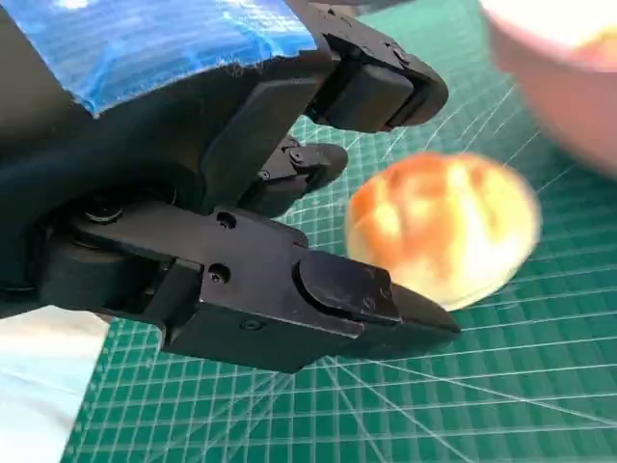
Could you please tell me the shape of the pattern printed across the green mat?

The green mat has a grid of squares with some diagonal lines crossing it.

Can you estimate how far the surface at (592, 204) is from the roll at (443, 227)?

About 9cm.

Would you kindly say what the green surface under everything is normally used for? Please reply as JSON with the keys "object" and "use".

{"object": "cutting mat", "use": "protecting a work surface while cutting"}

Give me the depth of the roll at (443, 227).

About 14cm.

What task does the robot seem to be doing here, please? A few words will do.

Reaching to grasp a bread roll

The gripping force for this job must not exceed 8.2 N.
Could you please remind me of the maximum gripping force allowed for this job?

The maximum gripping force allowed is 8.2 N.

